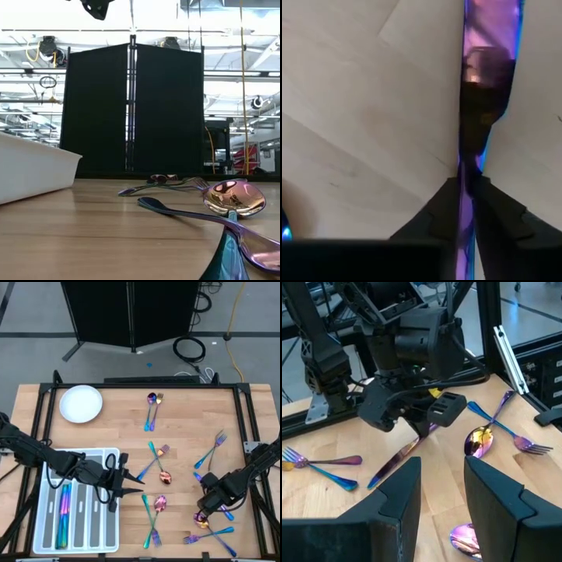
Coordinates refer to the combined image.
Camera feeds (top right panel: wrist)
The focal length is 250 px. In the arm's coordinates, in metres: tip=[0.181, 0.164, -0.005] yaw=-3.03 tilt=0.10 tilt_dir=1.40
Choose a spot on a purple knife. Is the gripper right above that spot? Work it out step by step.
Purple knife: pixel (490, 47)
Going straight down, the gripper lands at: (465, 184)
Gap right in the image: about 0.005 m
Gap up in the image: about 0.057 m
Image right, in the arm's axes = (cos(yaw), sin(yaw)) = (cos(-3.03), sin(-3.03)) = (-0.994, -0.111)
Image up, in the arm's axes = (-sin(yaw), cos(yaw)) = (0.111, -0.994)
Move = gap right * image right + gap up * image up = 0.005 * (-0.994, -0.111) + 0.057 * (0.111, -0.994) = (0.001, -0.057) m
New position = tip + move = (0.181, 0.164) + (0.001, -0.057) = (0.182, 0.107) m
Length of the move = sqrt(0.001^2 + (-0.057)^2) = 0.057 m
Lined up (within 0.02 m)? 0.057 >= 0.02, so no
